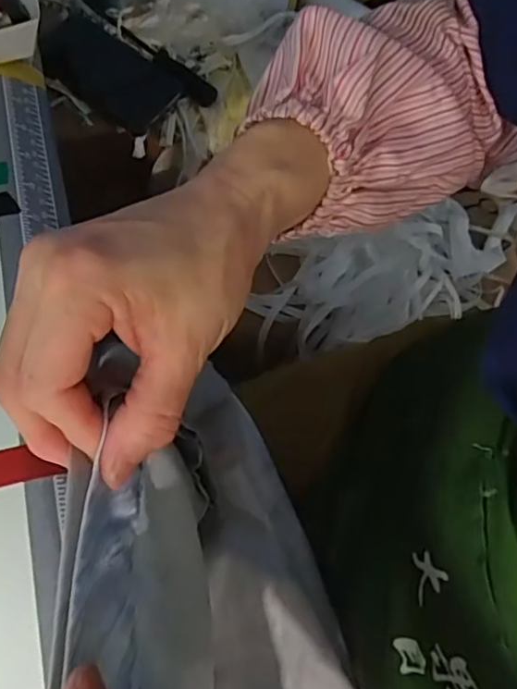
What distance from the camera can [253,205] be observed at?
9.13 inches

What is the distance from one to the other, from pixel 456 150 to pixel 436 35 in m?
0.06

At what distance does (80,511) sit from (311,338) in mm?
492

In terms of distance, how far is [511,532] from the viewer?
303 mm

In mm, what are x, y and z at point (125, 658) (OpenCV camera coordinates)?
(-44, 101, 211)

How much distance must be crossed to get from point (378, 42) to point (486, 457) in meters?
0.20

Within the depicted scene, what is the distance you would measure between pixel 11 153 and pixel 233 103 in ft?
1.09

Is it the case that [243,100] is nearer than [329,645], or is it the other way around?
[329,645]

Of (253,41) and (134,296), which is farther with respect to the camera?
(253,41)

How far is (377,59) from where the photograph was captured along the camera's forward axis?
0.26 m

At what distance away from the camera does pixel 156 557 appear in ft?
0.81

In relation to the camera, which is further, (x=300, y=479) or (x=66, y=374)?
(x=300, y=479)

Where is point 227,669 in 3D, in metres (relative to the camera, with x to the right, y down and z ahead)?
(-0.021, 0.202, 0.416)

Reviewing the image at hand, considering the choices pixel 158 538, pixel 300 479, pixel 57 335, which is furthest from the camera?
pixel 300 479

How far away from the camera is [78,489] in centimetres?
21.3

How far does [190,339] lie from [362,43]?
152 mm

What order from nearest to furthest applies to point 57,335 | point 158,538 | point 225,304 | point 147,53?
point 57,335 < point 225,304 < point 158,538 < point 147,53

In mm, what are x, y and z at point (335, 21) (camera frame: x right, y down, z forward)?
(35, -147, 268)

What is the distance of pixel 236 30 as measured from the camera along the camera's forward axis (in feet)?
2.11

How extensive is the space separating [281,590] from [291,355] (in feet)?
1.06

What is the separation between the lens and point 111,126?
0.61 meters

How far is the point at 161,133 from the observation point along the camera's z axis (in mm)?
622

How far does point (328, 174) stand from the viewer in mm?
263
